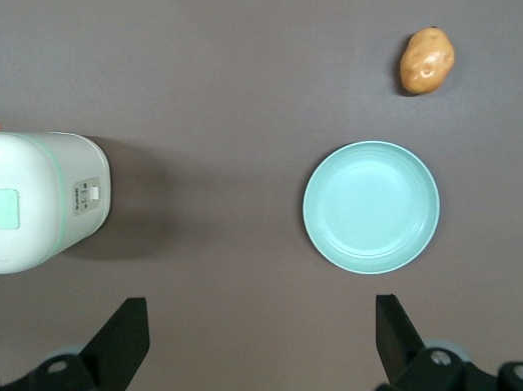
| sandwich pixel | can't see any sandwich |
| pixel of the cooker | (25, 205) |
